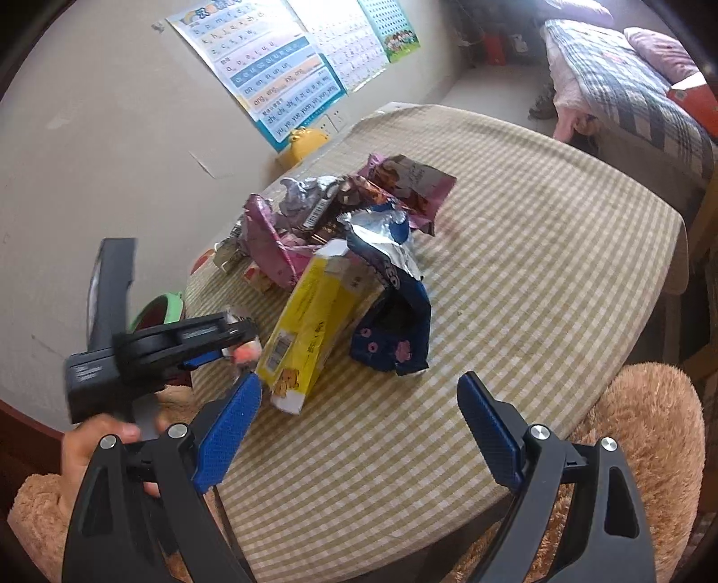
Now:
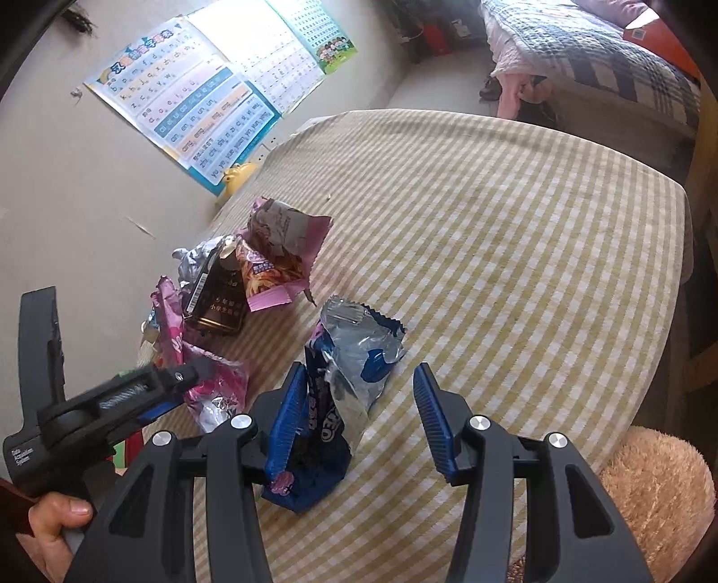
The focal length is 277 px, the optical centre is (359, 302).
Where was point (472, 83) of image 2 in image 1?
[522, 98]
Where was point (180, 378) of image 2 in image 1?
moved
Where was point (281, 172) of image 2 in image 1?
[371, 140]
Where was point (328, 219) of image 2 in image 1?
[453, 178]
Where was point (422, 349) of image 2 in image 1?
[508, 274]
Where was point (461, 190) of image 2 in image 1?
[532, 184]
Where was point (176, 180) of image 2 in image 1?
[244, 129]
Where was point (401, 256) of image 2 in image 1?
[492, 217]
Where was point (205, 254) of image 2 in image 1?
[320, 185]
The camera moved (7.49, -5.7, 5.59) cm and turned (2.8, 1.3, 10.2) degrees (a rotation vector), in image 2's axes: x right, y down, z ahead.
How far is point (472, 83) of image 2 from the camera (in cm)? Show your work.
Match in image 1: (522, 98)
Lens distortion: too large to triangulate
Estimated depth: about 104.1 cm
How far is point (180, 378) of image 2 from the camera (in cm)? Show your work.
Match in image 1: it moved, so can't triangulate
Estimated depth: about 14.5 cm
